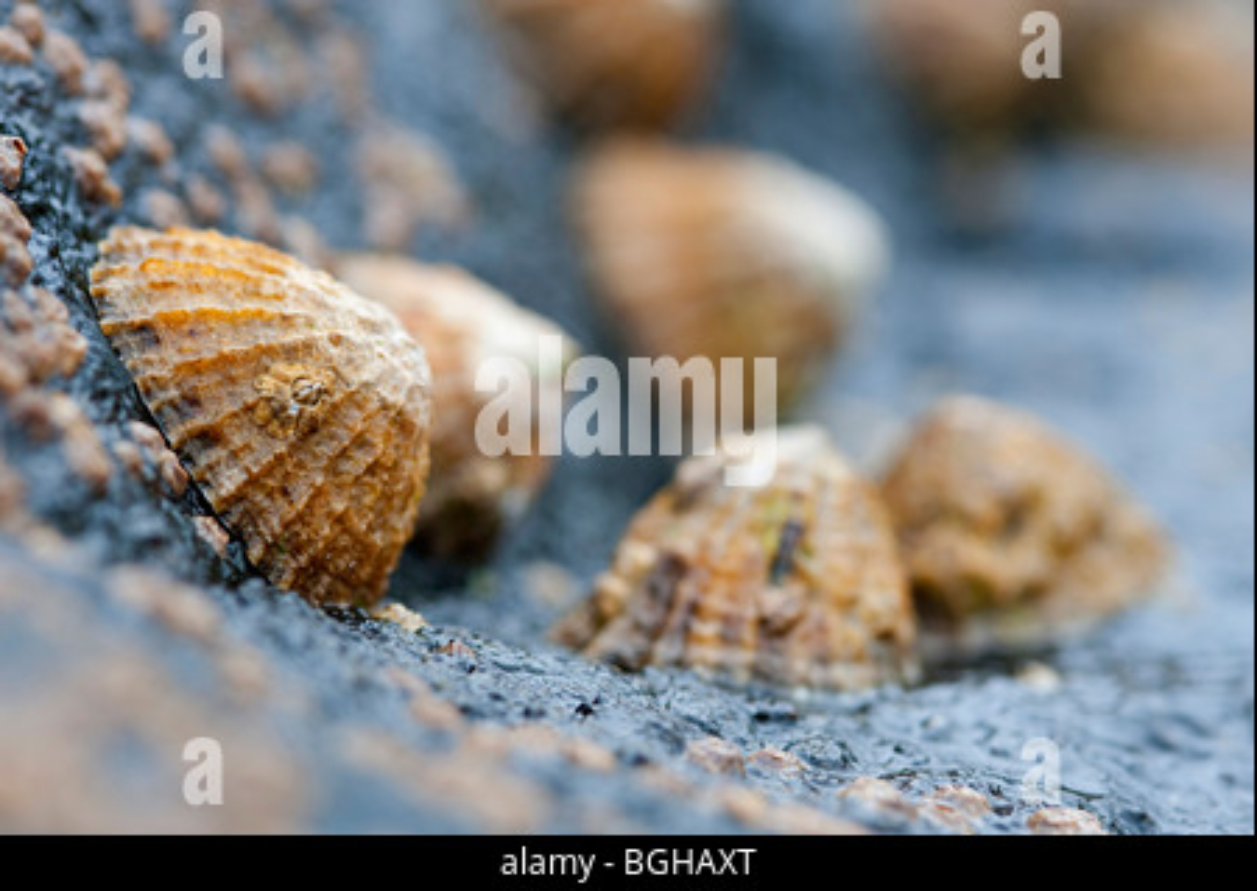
Query: What's the z-distance of the limpet shell at [275, 400] from the camera? No need to be exact.
Result: roughly 142 mm
Query: The point at [152, 188] vs the point at [208, 381]: is the first one farther from the camera?
Result: yes
Query: I'd like the distance from the camera to the point at [135, 322]. No need to be exact.
Result: roughly 142 mm
Query: Tell me how far into the scene the point at [79, 101] sits, measured from the camera. No need to be exact.
Result: roughly 161 mm
Query: how far apart the limpet shell at [275, 400] and the point at [152, 188]
No need to be exact.
Result: roughly 36 mm
